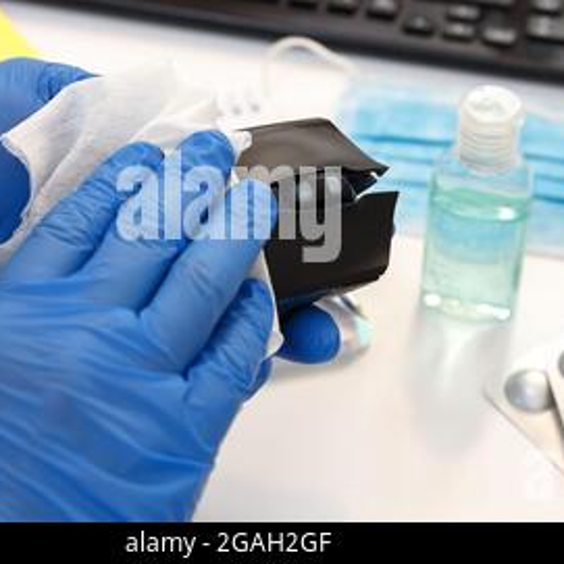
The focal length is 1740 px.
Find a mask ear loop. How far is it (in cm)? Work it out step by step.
Location: (306, 46)
Opposite edges: (263, 69), (346, 57)
Size in pixels = sqrt((346 - 263)**2 + (69 - 57)**2) = 84 px
Physical size ~ 4.1 cm
Depth = focal length * physical size / size in pixels = 1740 * 4.1 / 84 = 84.9 cm
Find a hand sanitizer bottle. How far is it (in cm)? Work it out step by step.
Location: (479, 211)
Opposite edges: (467, 317), (494, 86)
Size in pixels = sqrt((494 - 467)**2 + (317 - 86)**2) = 233 px
Physical size ~ 9.7 cm
Depth = focal length * physical size / size in pixels = 1740 * 9.7 / 233 = 72.4 cm
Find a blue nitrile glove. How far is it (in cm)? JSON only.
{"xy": [94, 365], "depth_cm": 62.8}
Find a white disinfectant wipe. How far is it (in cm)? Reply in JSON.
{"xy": [82, 150], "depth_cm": 68.6}
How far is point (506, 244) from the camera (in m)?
0.732
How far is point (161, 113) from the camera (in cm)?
69.1
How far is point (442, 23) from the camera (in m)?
0.839
